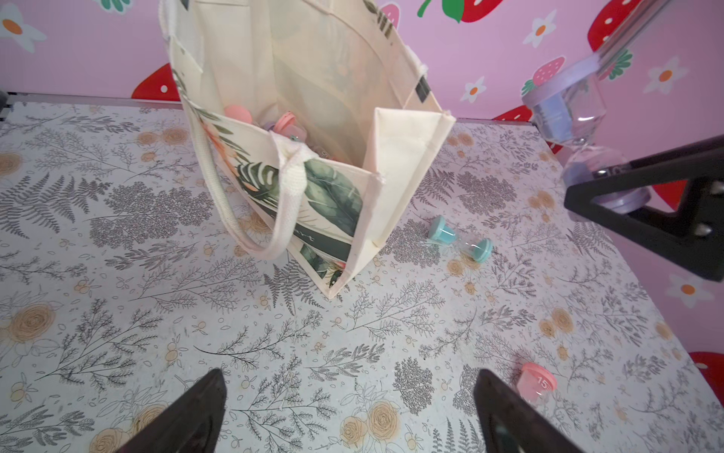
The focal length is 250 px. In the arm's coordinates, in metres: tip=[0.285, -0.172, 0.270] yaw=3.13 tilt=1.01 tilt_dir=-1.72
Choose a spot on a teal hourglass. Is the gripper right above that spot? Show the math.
Teal hourglass: pixel (451, 237)
Where the gripper would land: (309, 387)
Error right in the picture ≈ 0.218 m
Error up in the picture ≈ 0.205 m
Picture right, in the arm's axes = (cos(yaw), sin(yaw)) = (cos(3.13), sin(3.13)) = (-1.000, 0.012)
Picture up, in the arm's axes = (-sin(yaw), cos(yaw)) = (-0.012, -1.000)
Move = error right × picture right + error up × picture up = 0.218 × (-1.000, 0.012) + 0.205 × (-0.012, -1.000) = (-0.220, -0.202) m
New position = tip + move = (0.285, -0.172) + (-0.220, -0.202) = (0.065, -0.374) m
Distance to move = √((-0.220)² + (-0.202)²) = 0.299 m
Lined up (within 0.02 m)? 0.299 ≥ 0.02, so no
